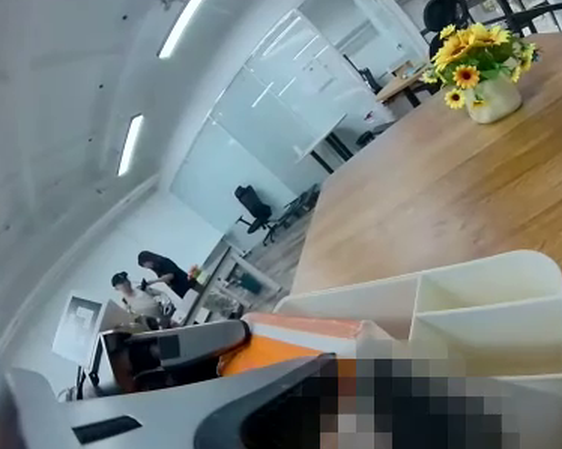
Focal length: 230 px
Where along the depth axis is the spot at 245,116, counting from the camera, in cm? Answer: 371.1
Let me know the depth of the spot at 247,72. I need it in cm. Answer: 330.6
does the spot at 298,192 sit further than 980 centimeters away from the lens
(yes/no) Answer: No.
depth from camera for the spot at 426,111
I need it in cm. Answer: 55.3
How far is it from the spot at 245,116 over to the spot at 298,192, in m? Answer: 1.581
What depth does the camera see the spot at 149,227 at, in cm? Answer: 452.0
